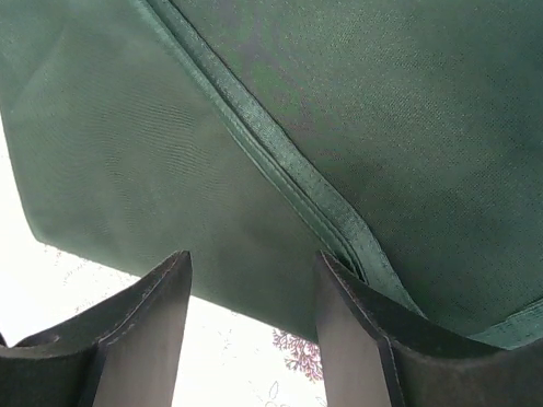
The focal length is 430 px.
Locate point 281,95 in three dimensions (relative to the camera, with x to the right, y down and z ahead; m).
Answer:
(0.003, -0.037, 0.149)

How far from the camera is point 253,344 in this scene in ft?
0.606

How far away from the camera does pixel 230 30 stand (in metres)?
0.156

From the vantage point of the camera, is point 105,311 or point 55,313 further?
point 55,313

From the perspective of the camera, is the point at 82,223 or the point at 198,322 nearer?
the point at 198,322

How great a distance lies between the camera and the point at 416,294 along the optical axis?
13.6 centimetres

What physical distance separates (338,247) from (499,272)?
0.160 ft

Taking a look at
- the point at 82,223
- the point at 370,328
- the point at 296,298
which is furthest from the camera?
the point at 82,223

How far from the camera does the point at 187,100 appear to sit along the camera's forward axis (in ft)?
0.564

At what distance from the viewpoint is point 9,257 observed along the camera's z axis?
319 millimetres

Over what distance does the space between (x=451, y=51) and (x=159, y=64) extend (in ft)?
0.369

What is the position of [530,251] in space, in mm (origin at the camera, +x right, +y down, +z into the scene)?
(68, 13, 115)

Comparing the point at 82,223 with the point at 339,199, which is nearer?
the point at 339,199

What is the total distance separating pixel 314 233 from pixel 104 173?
0.117m

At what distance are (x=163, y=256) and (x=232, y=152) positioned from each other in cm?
6.7

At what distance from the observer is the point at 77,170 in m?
0.219

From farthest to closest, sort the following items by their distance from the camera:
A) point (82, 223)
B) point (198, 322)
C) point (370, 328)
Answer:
point (82, 223) → point (198, 322) → point (370, 328)

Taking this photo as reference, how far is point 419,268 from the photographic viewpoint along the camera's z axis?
13.4 cm

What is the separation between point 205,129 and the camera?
17.1 centimetres

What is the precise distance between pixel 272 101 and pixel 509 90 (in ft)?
0.242

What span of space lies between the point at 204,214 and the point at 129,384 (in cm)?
10.9

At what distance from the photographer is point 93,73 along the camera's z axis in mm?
198

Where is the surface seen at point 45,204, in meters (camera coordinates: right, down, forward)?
(-0.129, 0.000, 0.240)
